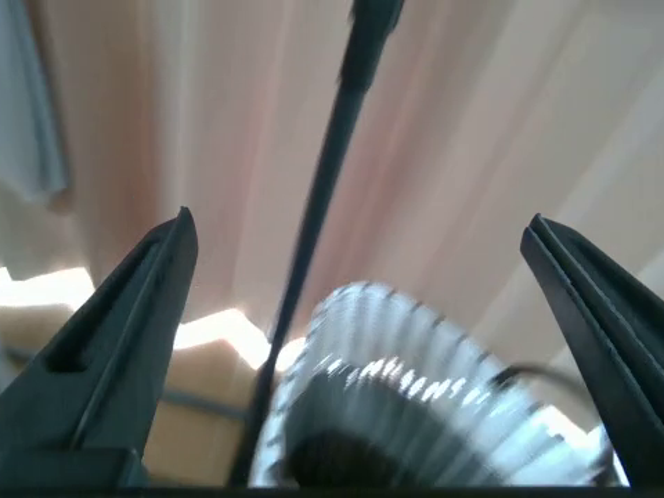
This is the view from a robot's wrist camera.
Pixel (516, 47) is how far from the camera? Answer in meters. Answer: Approx. 0.472 m
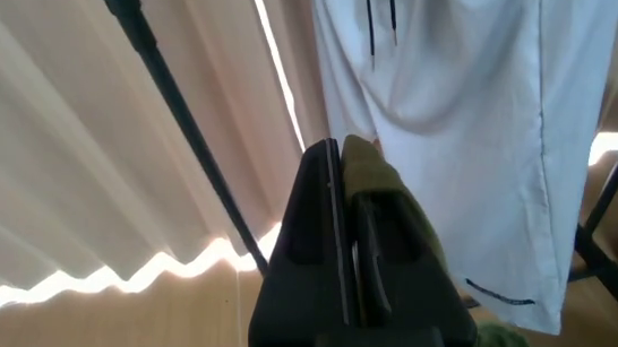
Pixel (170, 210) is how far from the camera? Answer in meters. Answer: Approx. 0.842 m
